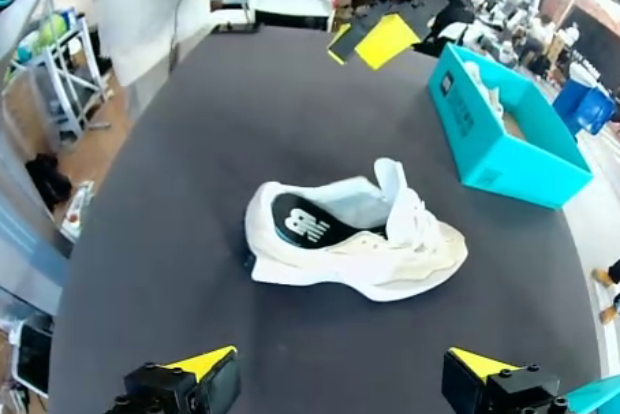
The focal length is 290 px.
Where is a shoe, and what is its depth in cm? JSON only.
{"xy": [368, 237], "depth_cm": 27.3}
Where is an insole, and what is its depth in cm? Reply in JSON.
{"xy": [310, 227], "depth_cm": 31.6}
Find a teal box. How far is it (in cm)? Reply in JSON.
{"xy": [544, 171], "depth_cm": 43.7}
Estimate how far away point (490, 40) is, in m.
3.008
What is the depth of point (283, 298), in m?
0.343
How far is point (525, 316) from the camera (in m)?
0.402
